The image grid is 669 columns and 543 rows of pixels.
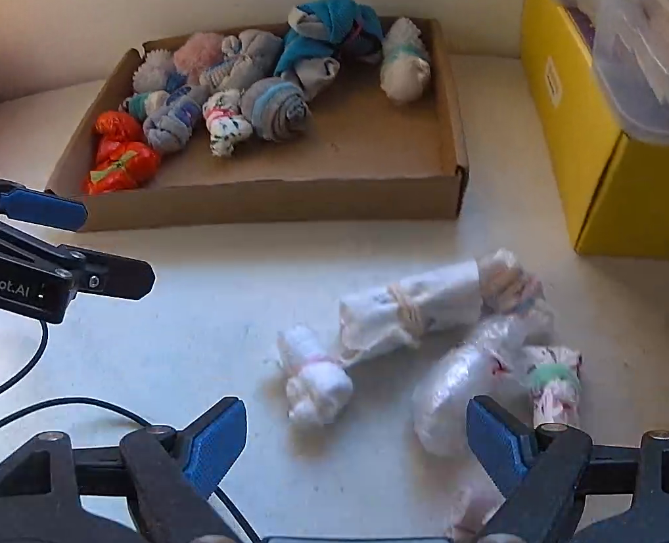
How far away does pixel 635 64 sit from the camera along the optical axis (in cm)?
20.4

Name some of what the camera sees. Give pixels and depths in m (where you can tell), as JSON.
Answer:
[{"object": "shallow cardboard box", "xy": [380, 199], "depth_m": 0.286}, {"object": "yellow box", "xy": [656, 173], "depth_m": 0.215}, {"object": "blue band", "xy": [261, 104]}]

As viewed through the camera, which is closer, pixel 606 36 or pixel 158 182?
pixel 606 36

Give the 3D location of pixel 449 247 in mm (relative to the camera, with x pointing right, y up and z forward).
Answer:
(70, 15, 291)

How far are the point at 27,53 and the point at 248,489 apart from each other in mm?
498

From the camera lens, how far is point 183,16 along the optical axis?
1.342 ft

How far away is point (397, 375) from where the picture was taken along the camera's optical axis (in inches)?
9.80

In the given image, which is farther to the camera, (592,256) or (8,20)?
(8,20)

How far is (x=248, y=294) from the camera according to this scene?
28.5cm

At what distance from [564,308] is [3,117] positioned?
581 mm

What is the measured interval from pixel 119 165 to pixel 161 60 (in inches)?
4.35

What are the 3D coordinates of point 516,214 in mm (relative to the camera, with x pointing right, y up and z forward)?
(119, 38, 303)

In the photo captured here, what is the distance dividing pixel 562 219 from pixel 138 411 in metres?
0.288

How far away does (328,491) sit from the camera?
22.0 centimetres

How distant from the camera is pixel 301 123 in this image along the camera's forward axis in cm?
33.6

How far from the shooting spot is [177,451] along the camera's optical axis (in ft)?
0.294

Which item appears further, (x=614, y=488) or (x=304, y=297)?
(x=304, y=297)

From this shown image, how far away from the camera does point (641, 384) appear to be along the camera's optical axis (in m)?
0.229
